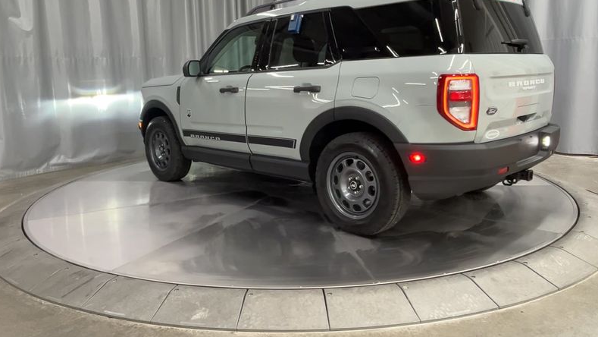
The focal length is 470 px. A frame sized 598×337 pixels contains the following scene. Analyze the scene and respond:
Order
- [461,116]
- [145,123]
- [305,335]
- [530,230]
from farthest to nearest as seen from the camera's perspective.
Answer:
1. [145,123]
2. [530,230]
3. [461,116]
4. [305,335]

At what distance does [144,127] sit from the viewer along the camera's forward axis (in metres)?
5.54

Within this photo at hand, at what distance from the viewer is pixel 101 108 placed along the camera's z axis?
6.99 metres

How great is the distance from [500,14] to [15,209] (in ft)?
15.2

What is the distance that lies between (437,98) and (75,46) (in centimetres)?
566

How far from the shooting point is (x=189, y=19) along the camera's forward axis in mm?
7972

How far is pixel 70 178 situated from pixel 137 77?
2.12 m

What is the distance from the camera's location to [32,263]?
10.4 ft

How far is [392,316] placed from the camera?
2.51 meters

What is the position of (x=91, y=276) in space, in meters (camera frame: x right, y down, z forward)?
(-1.33, 0.69, 2.94)

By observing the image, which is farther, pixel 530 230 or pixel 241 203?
pixel 241 203

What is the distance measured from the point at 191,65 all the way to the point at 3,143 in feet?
10.4

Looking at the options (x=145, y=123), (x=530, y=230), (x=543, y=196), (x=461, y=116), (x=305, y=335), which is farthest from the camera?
(x=145, y=123)

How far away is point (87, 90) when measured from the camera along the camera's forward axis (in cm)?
678

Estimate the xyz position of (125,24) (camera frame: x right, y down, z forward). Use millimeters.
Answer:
(-2693, -2228, 7099)

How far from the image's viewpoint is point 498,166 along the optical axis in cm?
307

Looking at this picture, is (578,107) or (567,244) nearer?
(567,244)

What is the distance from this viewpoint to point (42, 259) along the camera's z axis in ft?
10.6

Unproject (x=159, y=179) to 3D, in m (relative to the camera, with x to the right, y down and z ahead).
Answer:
(-1.65, 0.13, 5.44)

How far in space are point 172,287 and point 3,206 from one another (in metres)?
3.08

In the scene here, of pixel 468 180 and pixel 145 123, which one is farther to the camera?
pixel 145 123

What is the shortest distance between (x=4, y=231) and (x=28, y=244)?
1.77ft

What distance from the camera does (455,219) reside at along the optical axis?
12.6 feet
